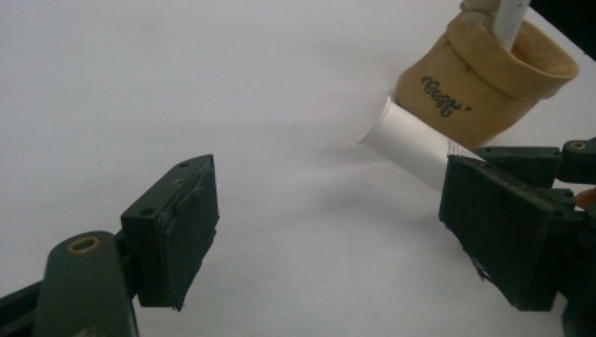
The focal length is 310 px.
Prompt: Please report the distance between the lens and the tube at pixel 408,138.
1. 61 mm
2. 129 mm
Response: 2

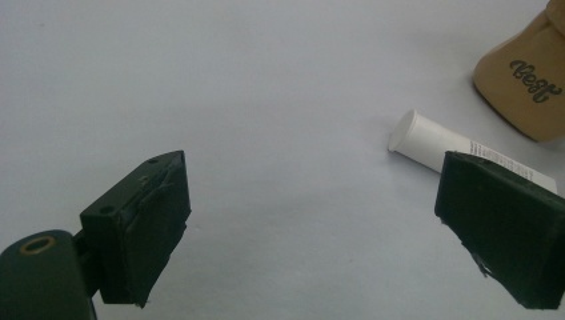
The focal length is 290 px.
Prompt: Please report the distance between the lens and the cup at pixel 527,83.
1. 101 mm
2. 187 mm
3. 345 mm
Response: 2

